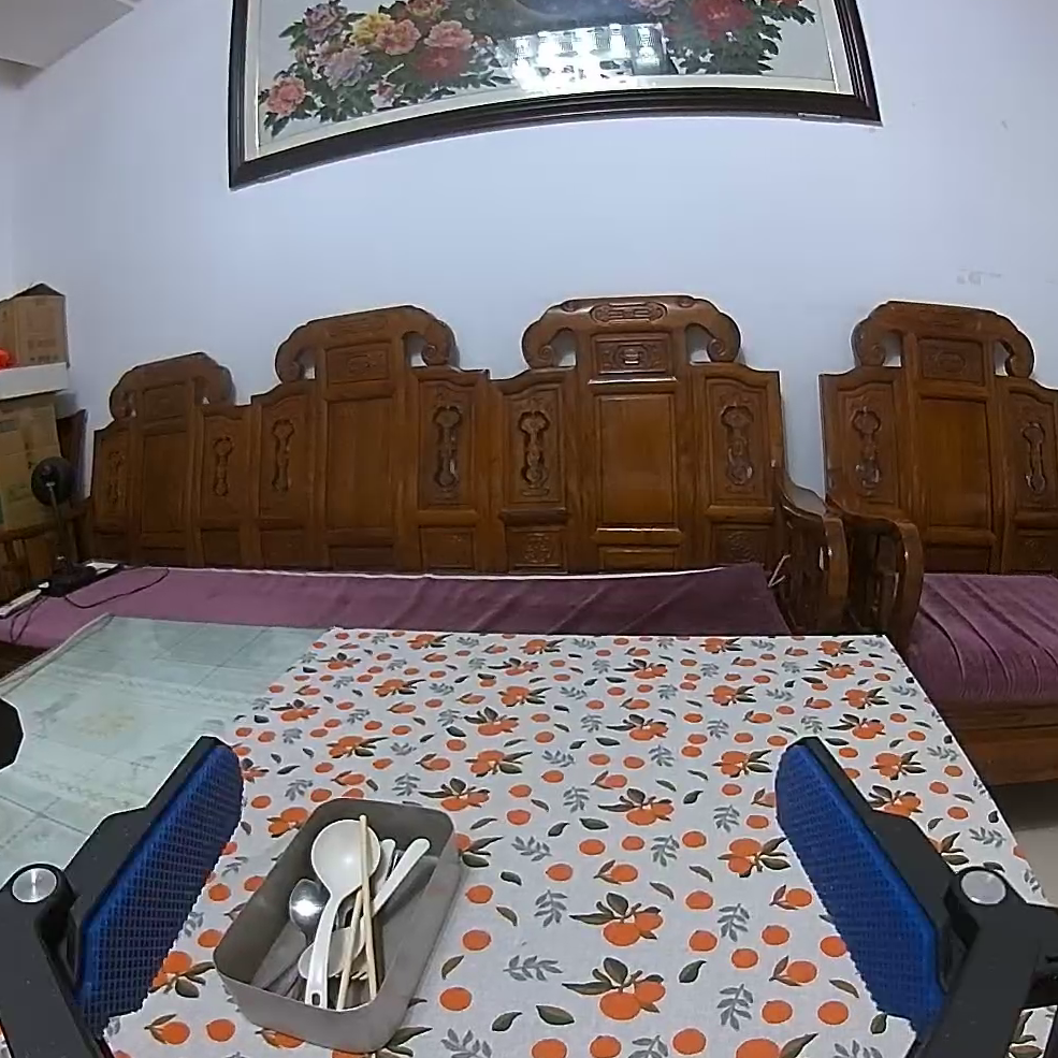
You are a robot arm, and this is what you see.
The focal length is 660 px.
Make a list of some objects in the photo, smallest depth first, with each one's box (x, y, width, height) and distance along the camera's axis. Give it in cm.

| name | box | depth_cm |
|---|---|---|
| gray plastic tray | [214, 798, 249, 256] | 40.4 |
| metal spoon | [287, 878, 40, 61] | 44.7 |
| white plastic spoon | [305, 818, 74, 190] | 46.5 |
| carved wooden sofa | [88, 295, 758, 337] | 152.0 |
| black fan | [30, 456, 70, 141] | 167.0 |

